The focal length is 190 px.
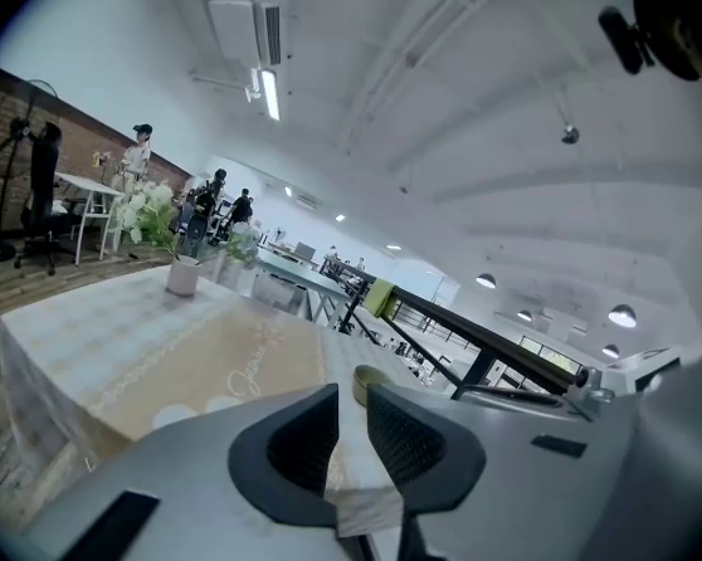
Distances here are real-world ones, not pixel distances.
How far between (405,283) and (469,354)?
297.2 cm

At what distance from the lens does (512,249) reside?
12.268 ft

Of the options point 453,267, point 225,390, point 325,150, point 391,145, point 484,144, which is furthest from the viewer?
point 453,267

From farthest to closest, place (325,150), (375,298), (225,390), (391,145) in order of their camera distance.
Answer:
(325,150), (391,145), (375,298), (225,390)

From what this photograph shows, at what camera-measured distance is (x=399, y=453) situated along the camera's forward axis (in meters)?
0.068

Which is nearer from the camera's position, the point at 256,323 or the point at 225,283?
the point at 256,323

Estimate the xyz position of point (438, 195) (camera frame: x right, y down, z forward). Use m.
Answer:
(1.891, -1.868, 3.776)

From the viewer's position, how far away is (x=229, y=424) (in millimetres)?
56

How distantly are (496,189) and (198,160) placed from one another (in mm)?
5591

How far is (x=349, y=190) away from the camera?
12.767 feet

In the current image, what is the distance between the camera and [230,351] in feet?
1.081

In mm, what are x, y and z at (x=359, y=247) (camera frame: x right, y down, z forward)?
(233, -951, 5352)

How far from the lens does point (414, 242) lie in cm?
438.1

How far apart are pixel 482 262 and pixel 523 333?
9.273 ft

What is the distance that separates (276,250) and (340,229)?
212.9cm

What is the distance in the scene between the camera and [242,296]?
1.982 ft

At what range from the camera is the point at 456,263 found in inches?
181.39

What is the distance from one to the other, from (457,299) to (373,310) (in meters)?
4.554

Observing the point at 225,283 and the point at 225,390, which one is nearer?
the point at 225,390

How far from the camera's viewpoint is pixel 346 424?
0.926 feet

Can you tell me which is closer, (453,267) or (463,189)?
(463,189)

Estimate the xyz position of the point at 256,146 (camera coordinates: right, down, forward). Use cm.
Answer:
(-192.9, -279.1, 325.4)

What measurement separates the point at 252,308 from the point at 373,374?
0.417 meters
